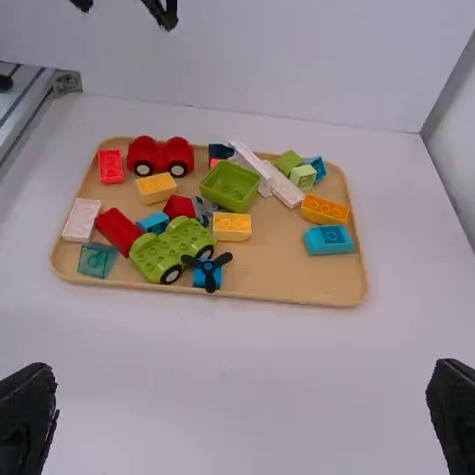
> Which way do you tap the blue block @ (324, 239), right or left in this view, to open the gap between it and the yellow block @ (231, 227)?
Right
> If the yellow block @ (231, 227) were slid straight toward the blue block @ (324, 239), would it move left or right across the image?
Right
